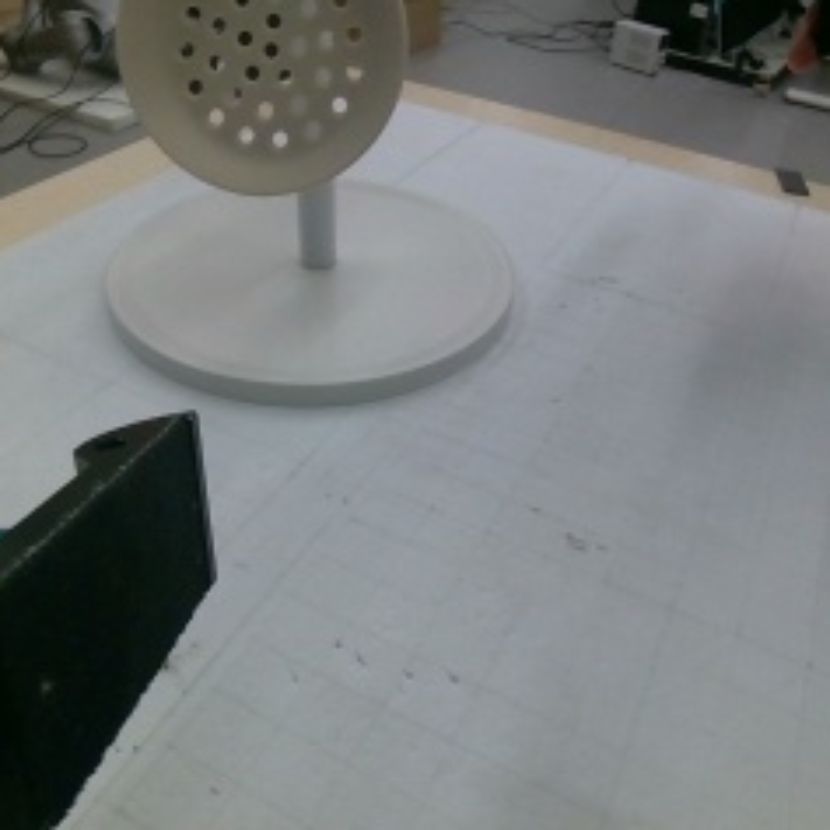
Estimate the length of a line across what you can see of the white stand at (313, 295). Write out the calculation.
Real size ≈ 20.0 cm
Edge pixels: (112, 311), (513, 280)
Apparent size = √((513 − 112)² + (311 − 280)²) = 402 px
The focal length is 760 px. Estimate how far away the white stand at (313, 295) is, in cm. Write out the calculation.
Distance = focal length × real size ÷ apparent size = 760 × 20.0 ÷ 402 = 37.8 cm
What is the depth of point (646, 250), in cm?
47.2
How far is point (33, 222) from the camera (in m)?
0.444
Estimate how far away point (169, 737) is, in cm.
22.0
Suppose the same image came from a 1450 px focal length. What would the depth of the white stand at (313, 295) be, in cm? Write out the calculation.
Distance = focal length × real size ÷ apparent size = 1450 × 20.0 ÷ 402 = 72.1 cm
